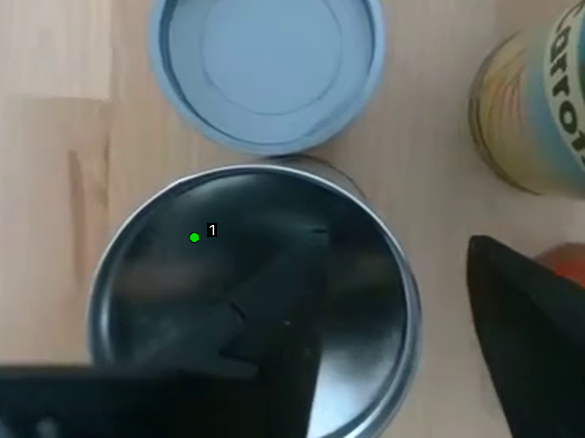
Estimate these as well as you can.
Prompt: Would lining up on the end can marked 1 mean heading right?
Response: no

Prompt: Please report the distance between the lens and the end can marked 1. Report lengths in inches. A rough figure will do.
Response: 4 in

